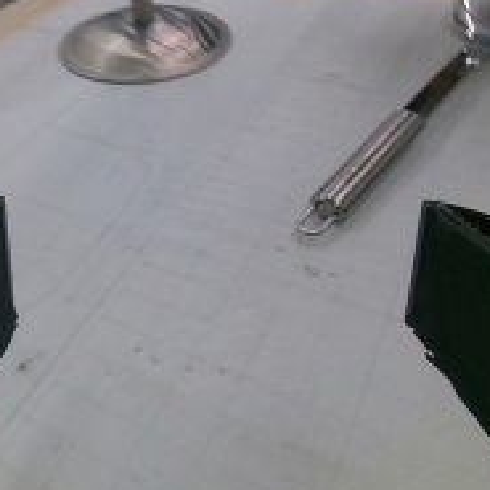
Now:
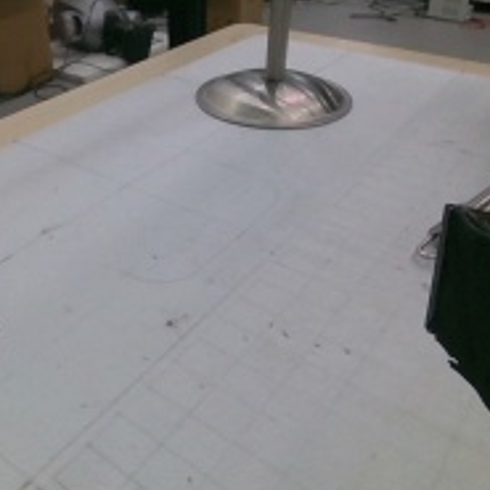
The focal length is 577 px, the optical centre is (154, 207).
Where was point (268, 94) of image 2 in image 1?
[139, 38]
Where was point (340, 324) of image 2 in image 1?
[214, 336]
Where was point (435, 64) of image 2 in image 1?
out of view
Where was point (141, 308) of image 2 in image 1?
out of view
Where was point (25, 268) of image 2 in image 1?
out of view
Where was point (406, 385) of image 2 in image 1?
[286, 405]
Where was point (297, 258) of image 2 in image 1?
[169, 253]
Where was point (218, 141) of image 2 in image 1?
[83, 108]
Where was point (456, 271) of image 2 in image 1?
on the gripper
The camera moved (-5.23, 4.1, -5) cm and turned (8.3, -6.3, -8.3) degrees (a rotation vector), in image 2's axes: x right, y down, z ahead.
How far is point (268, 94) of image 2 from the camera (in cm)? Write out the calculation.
Match in image 1: (139, 38)
Lens distortion: small
With the camera's turn undone = (139, 38) rotated by (-8.3, 6.3, 8.3) degrees = (220, 129)
Shift in x = 220 − 268 = -48 px
Pixels from centre = 220 − 154 = 66 px
Depth = (focal length × move right − pixels from centre × move ahead) / shift = (577 × (-5.23) − 66 × (-5)) / (-48) = (-3017.71 − (-330)) / (-48) = -2687.71 / (-48) = 56.0 cm
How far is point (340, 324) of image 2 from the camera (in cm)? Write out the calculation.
Match in image 1: (214, 336)
Lens distortion: small
With the camera's turn undone = (214, 336) rotated by (-8.3, 6.3, 8.3) degrees = (256, 443)
Shift in y = 443 − 324 = 119 px
Pixels from centre = 443 − 207 = 236 px
Depth = (focal length × move down − pixels from centre × move ahead) / shift = (577 × 4.1 − 236 × (-5)) / 119 = (2365.7 − (-1180)) / 119 = 3545.7 / 119 = 29.8 cm
